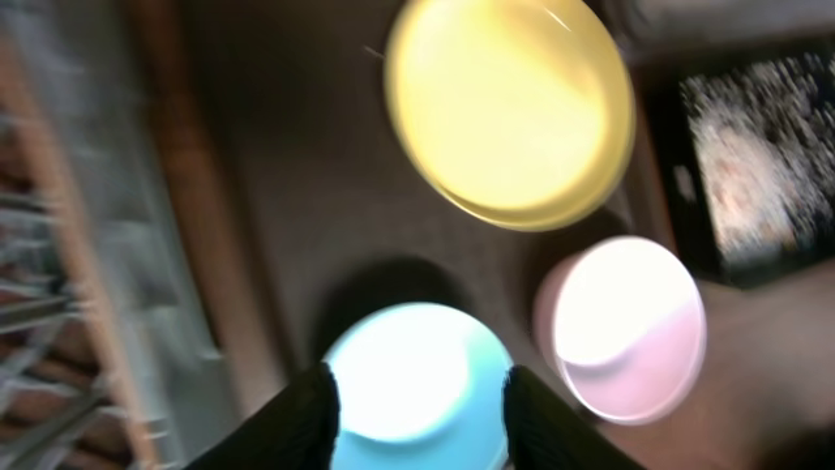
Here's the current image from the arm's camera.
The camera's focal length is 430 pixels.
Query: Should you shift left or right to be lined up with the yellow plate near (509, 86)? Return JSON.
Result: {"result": "right"}
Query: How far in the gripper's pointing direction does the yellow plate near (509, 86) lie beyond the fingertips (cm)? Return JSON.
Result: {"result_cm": 25.5}
